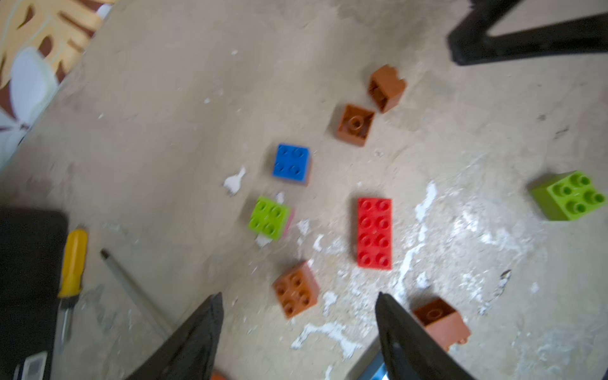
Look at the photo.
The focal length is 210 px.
**hand lined up w/ the orange brick located at (296, 288) to within 5 cm?
[A] No
[B] Yes**
A

**The yellow-handled screwdriver located at (74, 257) sideways from the fingers: how far?
[A] 28 cm to the right
[B] 28 cm to the left**
B

**Moving forward 10 cm along where it's aimed, does the hand stay short of the orange brick located at (296, 288)?
[A] No
[B] Yes**
A

**Please estimate how far the yellow-handled screwdriver located at (74, 257) lies ahead of the gripper tips along its pointing axis.
[A] 13 cm
[B] 21 cm**
A

